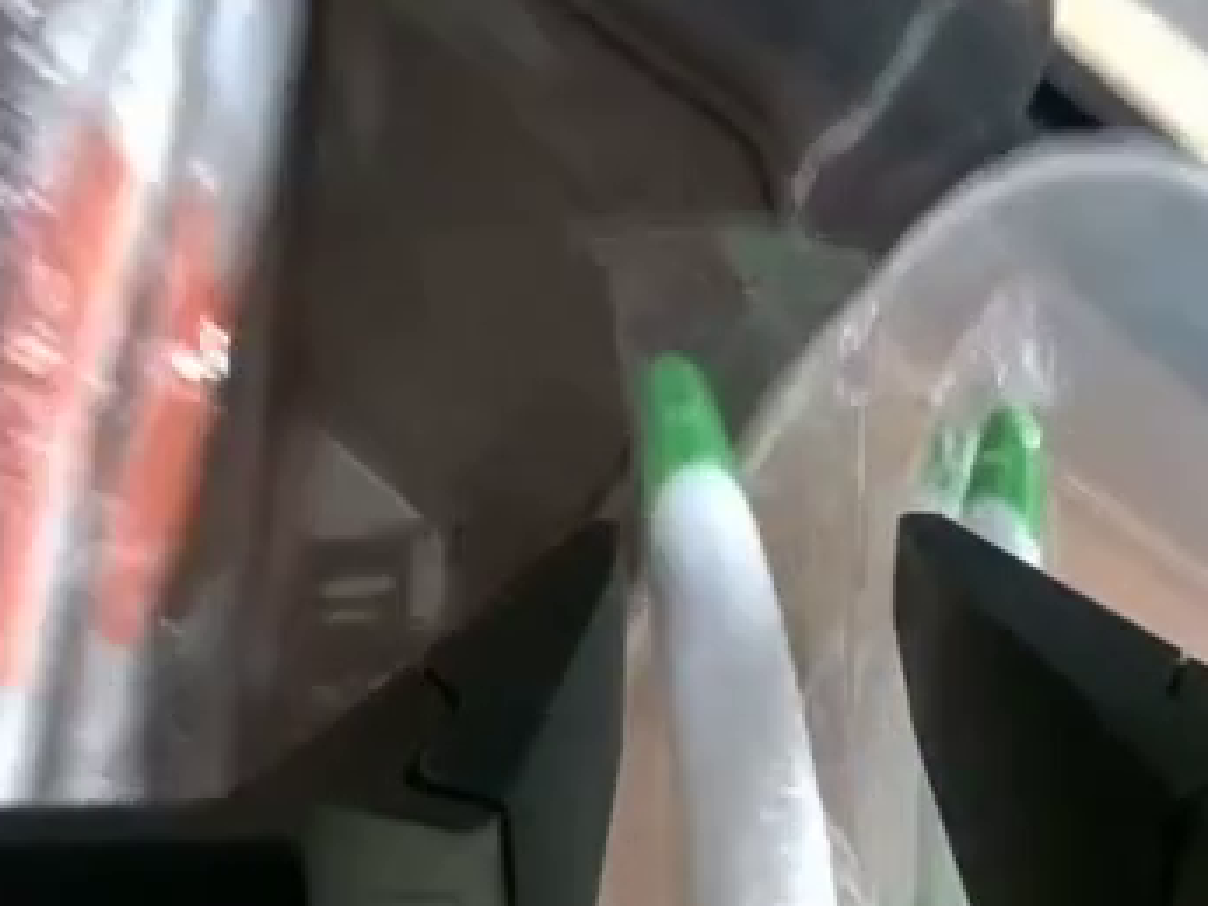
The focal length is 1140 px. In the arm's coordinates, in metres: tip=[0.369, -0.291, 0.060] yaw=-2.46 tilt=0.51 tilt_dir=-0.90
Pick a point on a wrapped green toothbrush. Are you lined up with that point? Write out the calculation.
Wrapped green toothbrush: pixel (716, 606)
Where the gripper would land: (767, 560)
Error right in the picture ≈ -0.005 m
Error up in the picture ≈ -0.005 m
Picture right, in the arm's axes = (cos(yaw), sin(yaw)) = (cos(-2.46), sin(-2.46)) = (-0.777, -0.630)
Picture up, in the arm's axes = (-sin(yaw), cos(yaw)) = (0.630, -0.777)
Move = error right × picture right + error up × picture up = -0.005 × (-0.777, -0.630) + (-0.005) × (0.630, -0.777) = (0.001, 0.007) m
New position = tip + move = (0.369, -0.291) + (0.001, 0.007) = (0.370, -0.284) m
Distance to move = √(0.001² + 0.007²) = 0.007 m
Lined up (within 0.02 m)? 0.007 < 0.02, so yes
